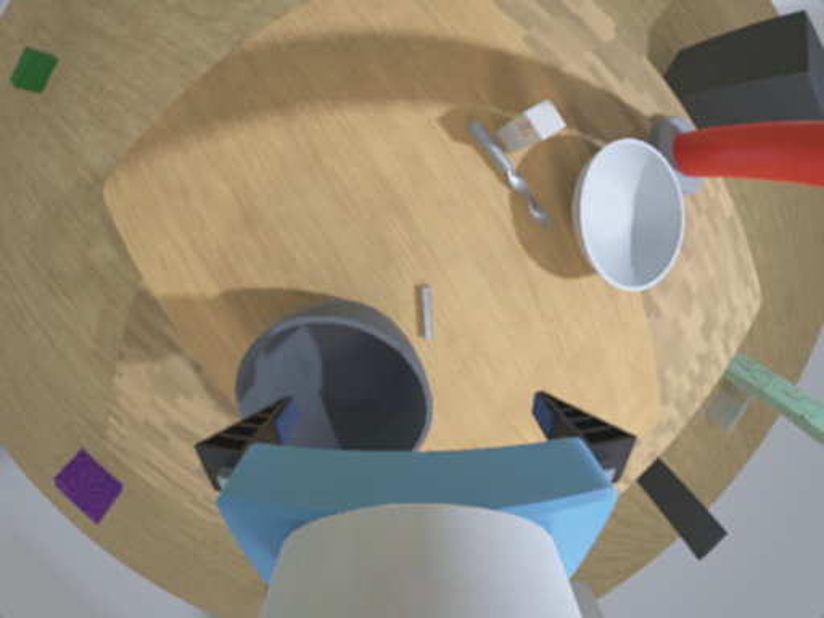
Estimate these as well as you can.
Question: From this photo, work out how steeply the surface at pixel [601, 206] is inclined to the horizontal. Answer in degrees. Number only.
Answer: 0

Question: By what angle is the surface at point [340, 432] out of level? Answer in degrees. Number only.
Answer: 78

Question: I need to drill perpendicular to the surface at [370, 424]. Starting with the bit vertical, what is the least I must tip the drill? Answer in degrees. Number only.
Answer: 77

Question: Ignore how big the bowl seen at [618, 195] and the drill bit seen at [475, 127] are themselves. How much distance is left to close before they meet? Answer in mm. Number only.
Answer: 21

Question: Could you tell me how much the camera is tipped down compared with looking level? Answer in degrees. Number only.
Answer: 73

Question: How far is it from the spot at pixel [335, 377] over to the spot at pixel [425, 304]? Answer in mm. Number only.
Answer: 108

